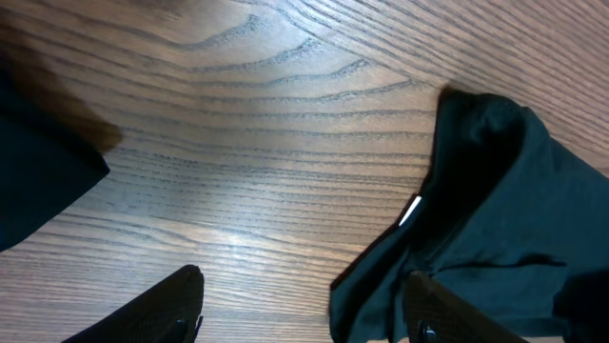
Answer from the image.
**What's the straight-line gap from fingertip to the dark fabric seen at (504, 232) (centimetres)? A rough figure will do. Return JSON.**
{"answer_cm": 21}

